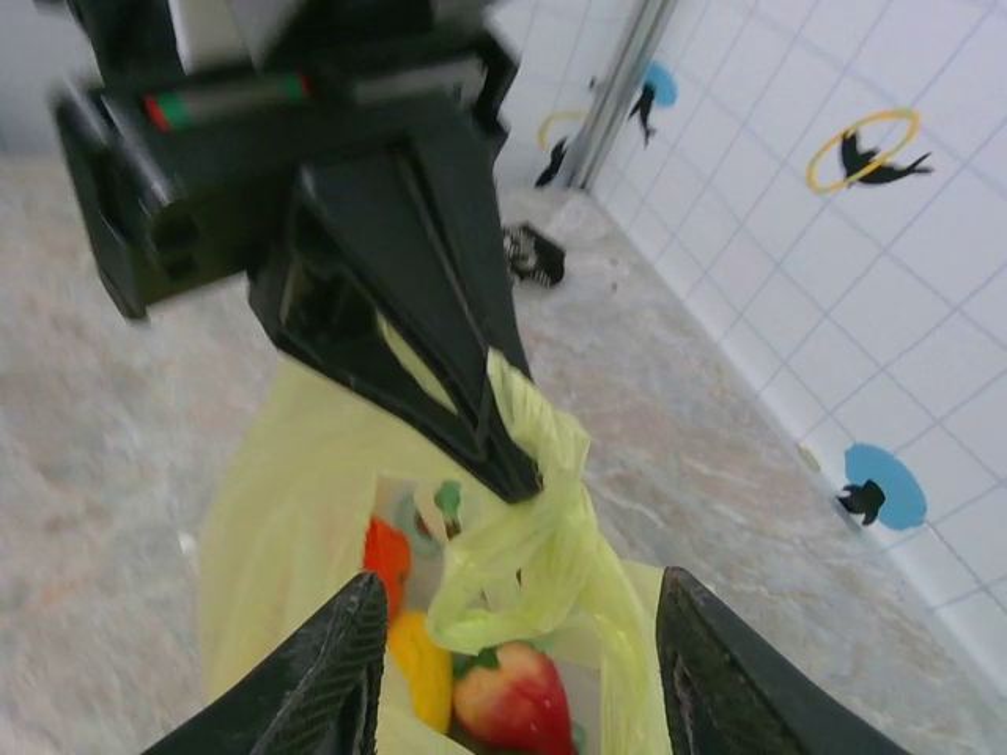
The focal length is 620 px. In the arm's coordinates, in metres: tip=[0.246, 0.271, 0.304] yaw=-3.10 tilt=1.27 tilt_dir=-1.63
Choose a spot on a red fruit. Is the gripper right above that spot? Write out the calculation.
Red fruit: pixel (512, 707)
Where the gripper would land: below the image
Error right in the image ≈ 0.077 m
Error up in the image ≈ 0.070 m
Image right, in the arm's axes = (cos(yaw), sin(yaw)) = (cos(-3.10), sin(-3.10)) = (-0.999, -0.042)
Image up, in the arm's axes = (-sin(yaw), cos(yaw)) = (0.042, -0.999)
Move = error right * image right + error up * image up = 0.077 * (-0.999, -0.042) + 0.070 * (0.042, -0.999) = (-0.074, -0.073) m
Goal = tip + move = (0.246, 0.271) + (-0.074, -0.073) = (0.172, 0.198) m
Length of the move = sqrt((-0.074)^2 + (-0.073)^2) = 0.104 m
Lined up (within 0.02 m)? 0.104 >= 0.02, so no
